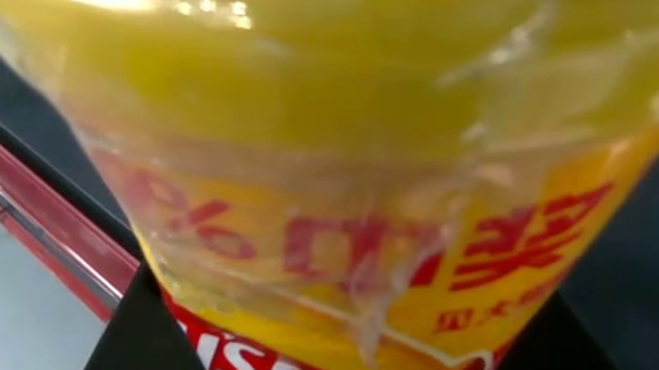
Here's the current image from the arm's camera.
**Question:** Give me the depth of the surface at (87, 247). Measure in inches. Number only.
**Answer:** 12.2

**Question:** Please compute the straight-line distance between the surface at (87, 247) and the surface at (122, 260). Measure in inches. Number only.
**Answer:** 1.3

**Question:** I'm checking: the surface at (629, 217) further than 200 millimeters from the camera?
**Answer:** yes

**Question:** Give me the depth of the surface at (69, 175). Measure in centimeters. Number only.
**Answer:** 32.0

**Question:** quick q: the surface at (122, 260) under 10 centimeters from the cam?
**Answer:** no

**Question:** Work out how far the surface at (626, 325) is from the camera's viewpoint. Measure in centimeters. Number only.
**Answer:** 27.5

